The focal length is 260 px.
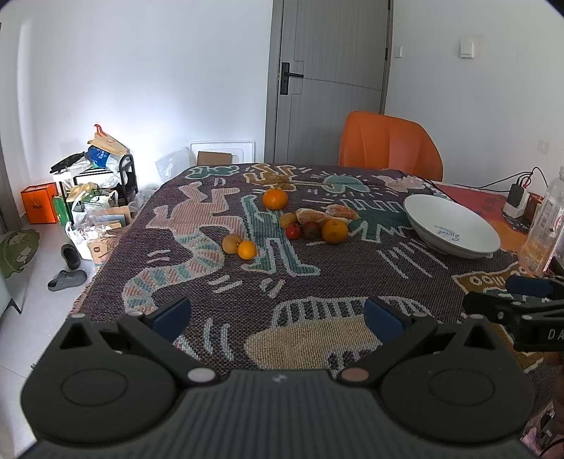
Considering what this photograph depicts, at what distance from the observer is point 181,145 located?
5.643 ft

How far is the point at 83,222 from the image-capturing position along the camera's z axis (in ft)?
3.583

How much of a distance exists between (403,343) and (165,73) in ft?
6.397

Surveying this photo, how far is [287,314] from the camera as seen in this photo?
0.855ft

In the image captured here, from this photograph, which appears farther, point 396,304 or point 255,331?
point 396,304

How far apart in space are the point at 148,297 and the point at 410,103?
1781mm

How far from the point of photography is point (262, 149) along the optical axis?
1815 mm

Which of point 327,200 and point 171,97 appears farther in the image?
point 171,97

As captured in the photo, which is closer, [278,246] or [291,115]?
[278,246]

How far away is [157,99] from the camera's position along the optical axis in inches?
59.44

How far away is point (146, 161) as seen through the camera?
1.729 metres

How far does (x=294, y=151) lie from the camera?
6.061 ft

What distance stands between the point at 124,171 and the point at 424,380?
6.486ft

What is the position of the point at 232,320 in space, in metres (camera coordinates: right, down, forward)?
(-0.047, 0.083, 0.250)

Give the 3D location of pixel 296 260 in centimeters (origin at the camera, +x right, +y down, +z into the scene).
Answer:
(2.2, 3.1, 34.1)

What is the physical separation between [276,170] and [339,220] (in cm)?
31.2

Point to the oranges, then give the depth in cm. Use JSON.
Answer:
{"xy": [275, 198], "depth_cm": 44.4}

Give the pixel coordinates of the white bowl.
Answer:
[458, 243]

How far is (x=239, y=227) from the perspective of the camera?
0.394 m
